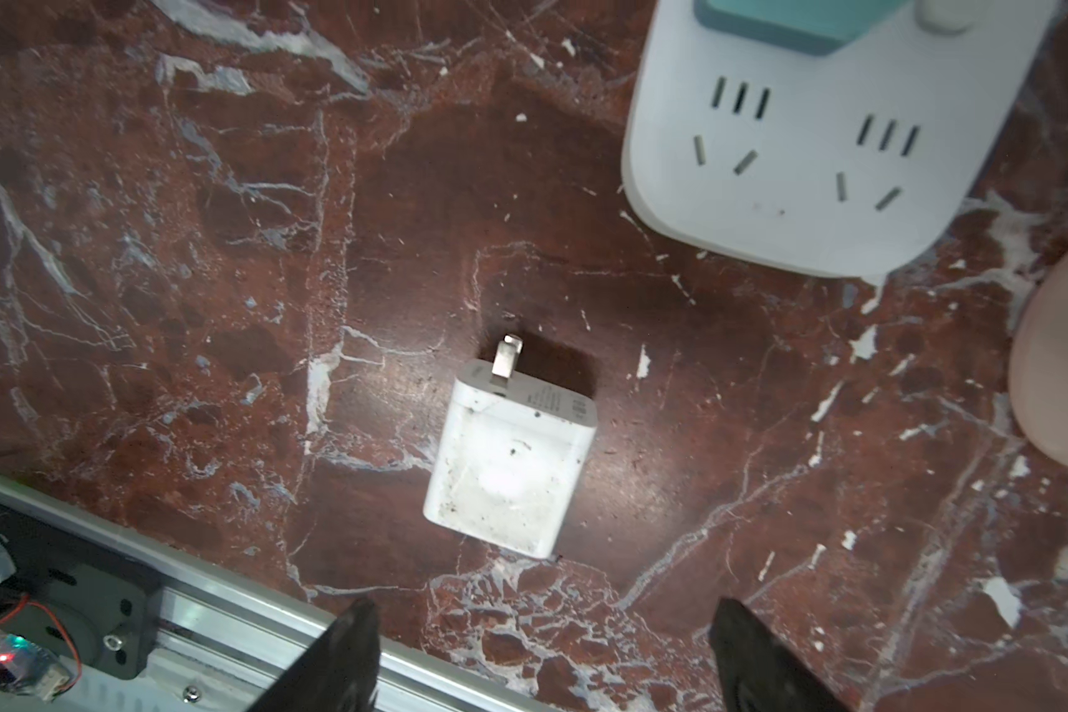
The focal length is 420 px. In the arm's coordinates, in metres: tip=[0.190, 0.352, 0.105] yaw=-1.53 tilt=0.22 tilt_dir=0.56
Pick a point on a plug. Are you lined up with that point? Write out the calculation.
Plug: pixel (508, 466)
Where the gripper would land: (554, 474)
Offset right in the image ≈ -0.017 m
Offset up in the image ≈ 0.003 m
Image right, in the arm's axes = (cos(yaw), sin(yaw)) = (cos(-1.53), sin(-1.53)) = (0.041, -0.999)
Image up, in the arm's axes = (-sin(yaw), cos(yaw)) = (0.999, 0.041)
Move = offset right · image right + offset up · image up = -0.017 · (0.041, -0.999) + 0.003 · (0.999, 0.041) = (0.002, 0.017) m
New position = tip + move = (0.190, 0.352) + (0.002, 0.017) = (0.192, 0.369) m
Length of the move = √(0.002² + 0.017²) = 0.017 m
Lined up (within 0.02 m)? 0.017 < 0.02, so yes
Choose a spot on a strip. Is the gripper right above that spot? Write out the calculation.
Strip: pixel (800, 194)
Where the gripper would land: (554, 474)
Offset right in the image ≈ 0.071 m
Offset up in the image ≈ 0.088 m
Image right, in the arm's axes = (cos(yaw), sin(yaw)) = (cos(-1.53), sin(-1.53)) = (0.041, -0.999)
Image up, in the arm's axes = (-sin(yaw), cos(yaw)) = (0.999, 0.041)
Move = offset right · image right + offset up · image up = 0.071 · (0.041, -0.999) + 0.088 · (0.999, 0.041) = (0.091, -0.067) m
New position = tip + move = (0.190, 0.352) + (0.091, -0.067) = (0.281, 0.285) m
Length of the move = √(0.091² + (-0.067)²) = 0.113 m
Lined up (within 0.02 m)? 0.113 ≥ 0.02, so no
